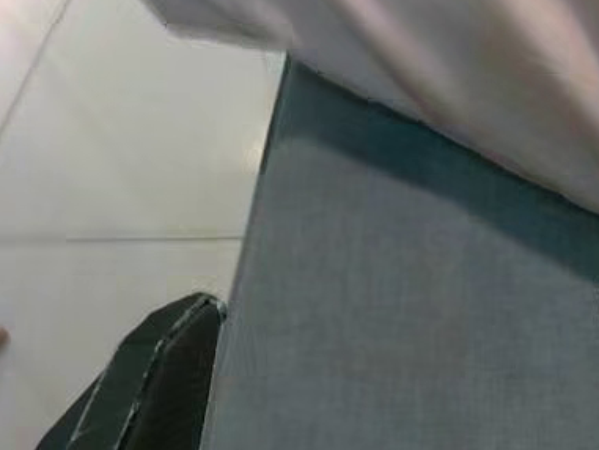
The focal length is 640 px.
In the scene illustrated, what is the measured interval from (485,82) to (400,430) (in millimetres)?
126

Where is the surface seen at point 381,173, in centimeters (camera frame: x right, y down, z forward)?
(3.8, -2.3, 29.5)

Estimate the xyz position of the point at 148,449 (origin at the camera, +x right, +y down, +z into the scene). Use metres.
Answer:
(-0.018, 0.027, 0.080)

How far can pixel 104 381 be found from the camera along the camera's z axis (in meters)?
0.083

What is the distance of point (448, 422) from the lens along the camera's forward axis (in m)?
0.218

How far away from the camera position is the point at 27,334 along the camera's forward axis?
2.839 ft

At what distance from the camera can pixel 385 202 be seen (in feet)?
0.934

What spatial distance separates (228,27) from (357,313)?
18.1 centimetres

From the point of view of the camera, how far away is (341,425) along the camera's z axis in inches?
9.00

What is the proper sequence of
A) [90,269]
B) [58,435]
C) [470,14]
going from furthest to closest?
1. [90,269]
2. [470,14]
3. [58,435]

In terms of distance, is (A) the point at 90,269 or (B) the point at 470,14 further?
(A) the point at 90,269

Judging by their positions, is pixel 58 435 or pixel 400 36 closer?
pixel 58 435

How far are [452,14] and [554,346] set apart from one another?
12.4 cm

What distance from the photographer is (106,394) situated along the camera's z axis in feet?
0.266

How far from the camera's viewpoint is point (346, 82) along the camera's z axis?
30.5 centimetres

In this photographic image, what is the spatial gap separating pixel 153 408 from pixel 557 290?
7.55 inches

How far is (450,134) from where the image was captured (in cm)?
27.2
